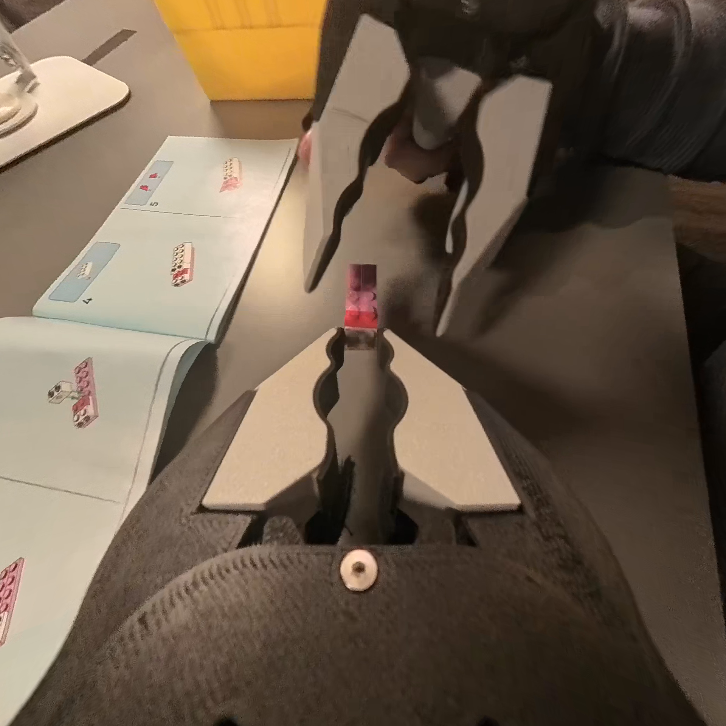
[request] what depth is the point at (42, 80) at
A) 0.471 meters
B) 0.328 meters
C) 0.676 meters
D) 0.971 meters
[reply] B
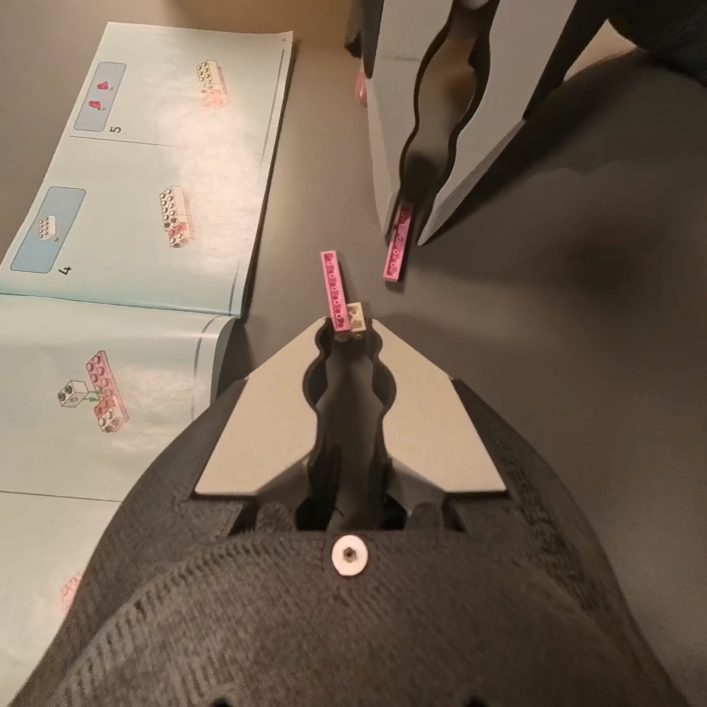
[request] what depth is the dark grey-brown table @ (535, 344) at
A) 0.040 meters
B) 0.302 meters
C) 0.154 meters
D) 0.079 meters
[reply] C
